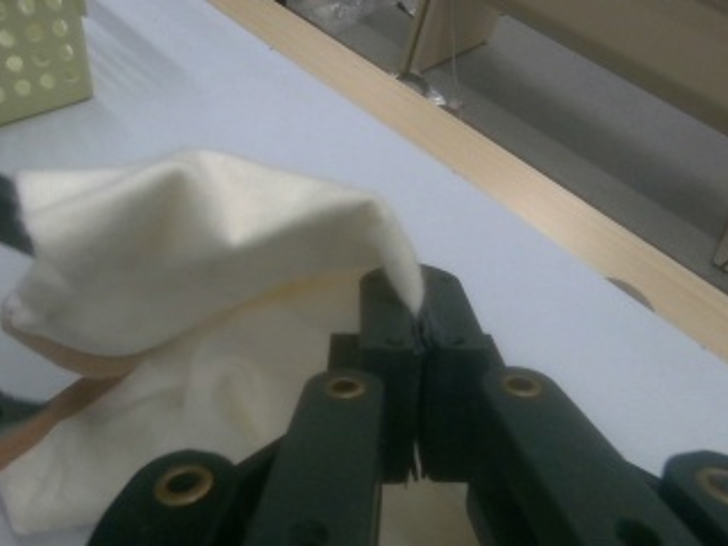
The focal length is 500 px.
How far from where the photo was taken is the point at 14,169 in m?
0.285

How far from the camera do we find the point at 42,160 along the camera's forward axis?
0.294m

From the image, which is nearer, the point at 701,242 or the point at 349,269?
the point at 349,269

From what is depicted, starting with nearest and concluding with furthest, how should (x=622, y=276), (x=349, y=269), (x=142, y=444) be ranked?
1. (x=349, y=269)
2. (x=142, y=444)
3. (x=622, y=276)

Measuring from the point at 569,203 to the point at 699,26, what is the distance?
117.9cm

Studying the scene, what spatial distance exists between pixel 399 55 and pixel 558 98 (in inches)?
25.95

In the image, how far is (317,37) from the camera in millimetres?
501

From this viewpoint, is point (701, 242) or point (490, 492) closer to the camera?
point (490, 492)

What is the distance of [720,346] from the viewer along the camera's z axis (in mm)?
347

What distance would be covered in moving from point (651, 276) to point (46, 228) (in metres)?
0.399

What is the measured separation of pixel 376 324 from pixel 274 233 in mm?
44

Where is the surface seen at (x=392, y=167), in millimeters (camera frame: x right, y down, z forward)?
(21, -77, 362)

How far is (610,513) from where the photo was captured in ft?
0.156

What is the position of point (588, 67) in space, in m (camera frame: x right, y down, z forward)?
(0.999, -0.919, 2.201)

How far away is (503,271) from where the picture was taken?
31.8 cm

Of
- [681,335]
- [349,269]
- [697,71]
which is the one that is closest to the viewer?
[349,269]

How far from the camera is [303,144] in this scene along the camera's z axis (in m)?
0.356

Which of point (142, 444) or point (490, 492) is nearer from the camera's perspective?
point (490, 492)

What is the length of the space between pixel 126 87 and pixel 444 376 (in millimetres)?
363

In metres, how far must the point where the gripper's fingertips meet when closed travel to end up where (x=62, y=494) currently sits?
0.147

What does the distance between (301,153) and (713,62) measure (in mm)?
1366

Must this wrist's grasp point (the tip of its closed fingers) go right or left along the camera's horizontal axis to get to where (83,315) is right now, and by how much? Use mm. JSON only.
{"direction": "left", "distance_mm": 91}

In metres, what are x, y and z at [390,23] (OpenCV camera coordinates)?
(0.108, -1.037, 2.052)

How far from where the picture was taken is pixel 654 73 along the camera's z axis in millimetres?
1345

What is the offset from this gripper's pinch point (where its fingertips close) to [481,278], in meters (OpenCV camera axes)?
(0.065, -0.003, 0.198)

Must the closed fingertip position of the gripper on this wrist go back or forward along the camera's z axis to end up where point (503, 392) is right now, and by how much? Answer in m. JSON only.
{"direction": "back", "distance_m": 0.045}

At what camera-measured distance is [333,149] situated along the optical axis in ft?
1.180
